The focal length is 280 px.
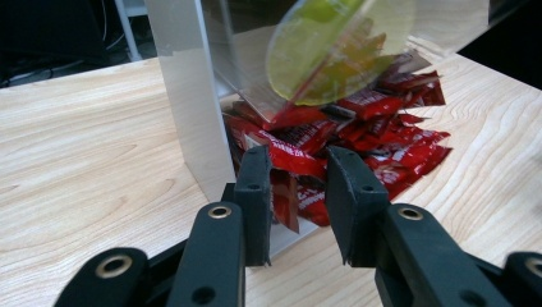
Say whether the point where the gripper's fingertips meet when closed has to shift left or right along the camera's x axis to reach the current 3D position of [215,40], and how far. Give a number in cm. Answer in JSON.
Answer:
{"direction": "left", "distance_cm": 3.4}

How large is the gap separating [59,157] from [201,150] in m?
0.170

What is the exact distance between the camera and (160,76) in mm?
372

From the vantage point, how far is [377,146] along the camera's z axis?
0.479 ft

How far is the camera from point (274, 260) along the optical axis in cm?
20.4

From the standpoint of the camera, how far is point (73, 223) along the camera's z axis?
21.4 centimetres

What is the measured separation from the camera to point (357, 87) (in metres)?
0.117

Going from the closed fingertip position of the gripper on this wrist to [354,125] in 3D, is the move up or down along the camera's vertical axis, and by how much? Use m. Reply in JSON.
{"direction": "up", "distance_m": 0.019}

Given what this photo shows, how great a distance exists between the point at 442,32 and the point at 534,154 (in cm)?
29.0

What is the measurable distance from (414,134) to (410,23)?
0.091 m

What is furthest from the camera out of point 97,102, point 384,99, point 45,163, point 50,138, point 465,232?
point 97,102

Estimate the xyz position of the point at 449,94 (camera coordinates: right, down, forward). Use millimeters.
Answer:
(247, -81, 378)

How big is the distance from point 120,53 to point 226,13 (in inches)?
67.81

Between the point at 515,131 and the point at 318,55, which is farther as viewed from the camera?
the point at 515,131

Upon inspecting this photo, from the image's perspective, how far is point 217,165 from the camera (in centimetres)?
16.5

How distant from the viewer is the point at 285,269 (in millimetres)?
199

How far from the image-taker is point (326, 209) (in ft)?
0.337

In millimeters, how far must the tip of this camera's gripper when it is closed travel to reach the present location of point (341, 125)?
35

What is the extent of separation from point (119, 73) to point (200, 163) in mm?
248

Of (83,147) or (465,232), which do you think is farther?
(83,147)

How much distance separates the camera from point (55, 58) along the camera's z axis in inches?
54.39

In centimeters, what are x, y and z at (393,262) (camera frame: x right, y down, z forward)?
(3.1, 2.8, 6.9)

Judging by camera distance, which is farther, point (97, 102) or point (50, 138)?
point (97, 102)

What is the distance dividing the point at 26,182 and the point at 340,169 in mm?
279

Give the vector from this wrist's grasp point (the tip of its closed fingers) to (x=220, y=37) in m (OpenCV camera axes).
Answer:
(-0.032, -0.056, 0.005)

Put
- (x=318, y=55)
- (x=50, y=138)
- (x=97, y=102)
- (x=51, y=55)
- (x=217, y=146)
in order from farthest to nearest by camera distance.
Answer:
(x=51, y=55) > (x=97, y=102) > (x=50, y=138) > (x=217, y=146) > (x=318, y=55)

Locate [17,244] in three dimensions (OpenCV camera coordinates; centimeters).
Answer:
(-18.4, 6.7, 20.0)
